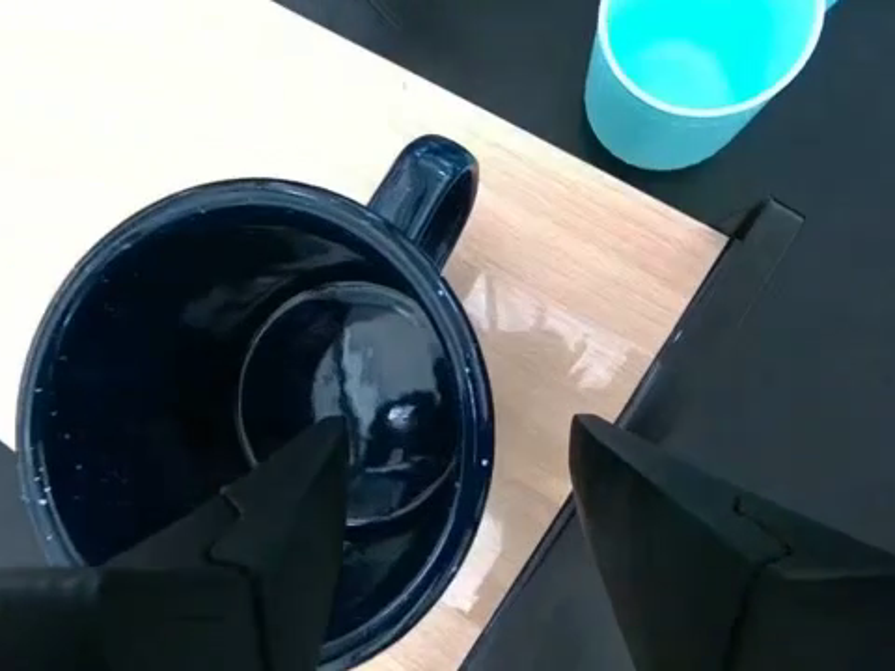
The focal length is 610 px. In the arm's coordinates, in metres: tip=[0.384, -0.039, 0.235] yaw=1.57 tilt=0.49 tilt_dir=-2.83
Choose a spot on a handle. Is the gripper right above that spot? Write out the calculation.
Handle: pixel (426, 192)
Going straight down, the gripper lands at: (465, 445)
Offset right in the picture: about -0.011 m
Offset up in the picture: about 0.060 m
Picture right, in the arm's axes = (cos(yaw), sin(yaw)) = (cos(1.57), sin(1.57)) = (0.001, 1.000)
Picture up, in the arm's axes = (-sin(yaw), cos(yaw)) = (-1.000, 0.001)
Move = offset right * picture right + offset up * picture up = -0.011 * (0.001, 1.000) + 0.060 * (-1.000, 0.001) = (-0.060, -0.011) m
New position = tip + move = (0.384, -0.039) + (-0.060, -0.011) = (0.324, -0.050) m
Distance to move = sqrt((-0.060)^2 + (-0.011)^2) = 0.061 m
Lined up (within 0.02 m)? 0.061 >= 0.02, so no
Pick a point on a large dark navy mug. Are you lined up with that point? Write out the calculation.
Large dark navy mug: pixel (256, 315)
Going straight down, the gripper lands at: (465, 445)
Offset right in the picture: about -0.067 m
Offset up in the picture: about 0.035 m
Picture right, in the arm's axes = (cos(yaw), sin(yaw)) = (cos(1.57), sin(1.57)) = (0.001, 1.000)
Picture up, in the arm's axes = (-sin(yaw), cos(yaw)) = (-1.000, 0.001)
Move = offset right * picture right + offset up * picture up = -0.067 * (0.001, 1.000) + 0.035 * (-1.000, 0.001) = (-0.035, -0.067) m
New position = tip + move = (0.384, -0.039) + (-0.035, -0.067) = (0.349, -0.106) m
Distance to move = sqrt((-0.035)^2 + (-0.067)^2) = 0.076 m
Lined up (within 0.02 m)? 0.076 >= 0.02, so no
